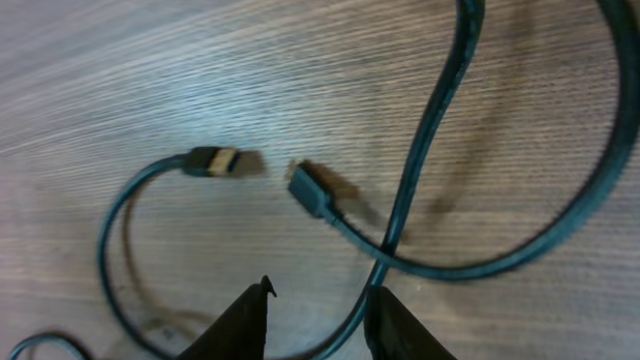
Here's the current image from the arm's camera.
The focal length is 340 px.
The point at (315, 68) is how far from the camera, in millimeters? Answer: That's 145 millimeters.
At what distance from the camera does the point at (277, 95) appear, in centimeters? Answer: Around 15.4 centimeters.
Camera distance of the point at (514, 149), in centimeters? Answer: It's roughly 12.0 centimeters from the lens.
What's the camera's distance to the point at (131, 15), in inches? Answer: The point at (131, 15) sits about 7.2 inches away.
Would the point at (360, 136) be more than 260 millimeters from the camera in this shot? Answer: No.
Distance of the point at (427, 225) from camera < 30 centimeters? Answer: Yes.
